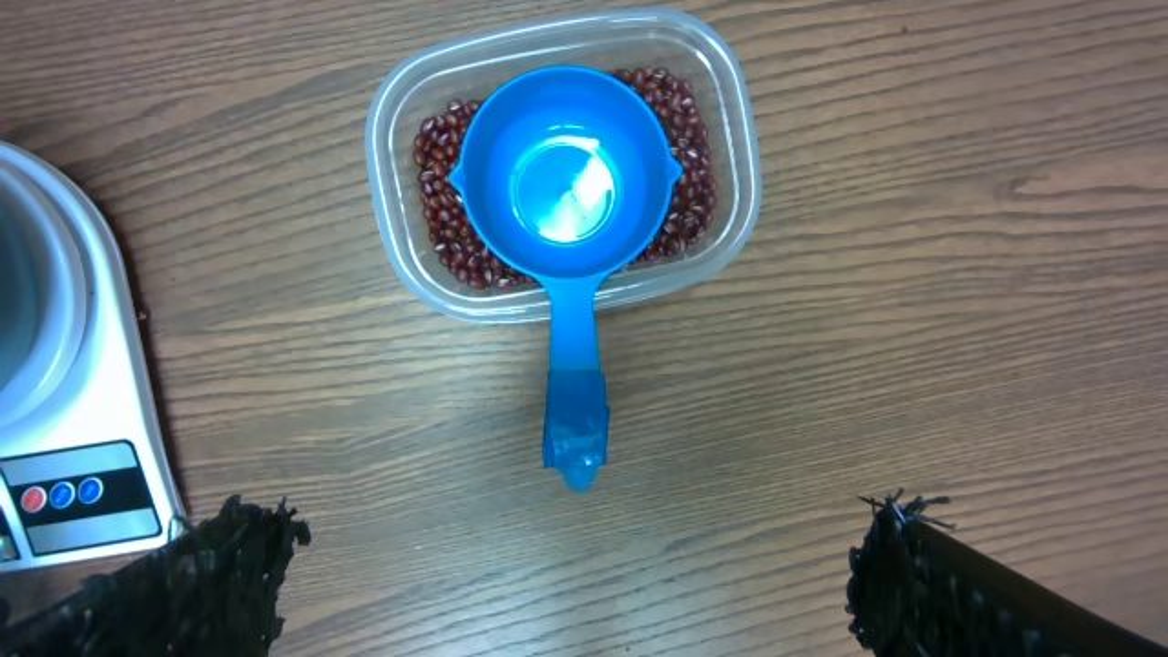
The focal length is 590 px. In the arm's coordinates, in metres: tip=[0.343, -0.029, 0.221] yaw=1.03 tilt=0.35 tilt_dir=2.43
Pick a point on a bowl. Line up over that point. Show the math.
Bowl: pixel (639, 37)
Where the gripper would land: (558, 380)
Error right in the image ≈ 0.034 m
Error up in the image ≈ 0.140 m
Image right, in the arm's axes = (cos(yaw), sin(yaw)) = (cos(1.03), sin(1.03)) = (0.515, 0.857)
Image up, in the arm's axes = (-sin(yaw), cos(yaw)) = (-0.857, 0.515)
Move = error right · image right + error up · image up = 0.034 · (0.515, 0.857) + 0.140 · (-0.857, 0.515) = (-0.102, 0.101) m
New position = tip + move = (0.343, -0.029) + (-0.102, 0.101) = (0.241, 0.072) m
Distance to move = √((-0.102)² + 0.101²) = 0.144 m
Lined up already (within 0.02 m)? 0.144 ≥ 0.02, so no
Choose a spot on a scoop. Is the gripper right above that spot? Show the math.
Scoop: pixel (566, 174)
Where the gripper would land: (558, 380)
Error right in the image ≈ 0.004 m
Error up in the image ≈ 0.090 m
Image right, in the arm's axes = (cos(yaw), sin(yaw)) = (cos(1.03), sin(1.03)) = (0.515, 0.857)
Image up, in the arm's axes = (-sin(yaw), cos(yaw)) = (-0.857, 0.515)
Move = error right · image right + error up · image up = 0.004 · (0.515, 0.857) + 0.090 · (-0.857, 0.515) = (-0.075, 0.050) m
New position = tip + move = (0.343, -0.029) + (-0.075, 0.050) = (0.268, 0.021) m
Distance to move = √((-0.075)² + 0.050²) = 0.090 m
Lined up (within 0.02 m)? 0.090 ≥ 0.02, so no
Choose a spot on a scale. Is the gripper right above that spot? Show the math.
Scale: pixel (92, 504)
Where the gripper would land: (558, 380)
Error right in the image ≈ -0.237 m
Error up in the image ≈ -0.075 m
Image right, in the arm's axes = (cos(yaw), sin(yaw)) = (cos(1.03), sin(1.03)) = (0.515, 0.857)
Image up, in the arm's axes = (-sin(yaw), cos(yaw)) = (-0.857, 0.515)
Move = error right · image right + error up · image up = -0.237 · (0.515, 0.857) + (-0.075) · (-0.857, 0.515) = (-0.058, -0.242) m
New position = tip + move = (0.343, -0.029) + (-0.058, -0.242) = (0.285, -0.271) m
Distance to move = √((-0.058)² + (-0.242)²) = 0.249 m
Lined up (within 0.02 m)? 0.249 ≥ 0.02, so no
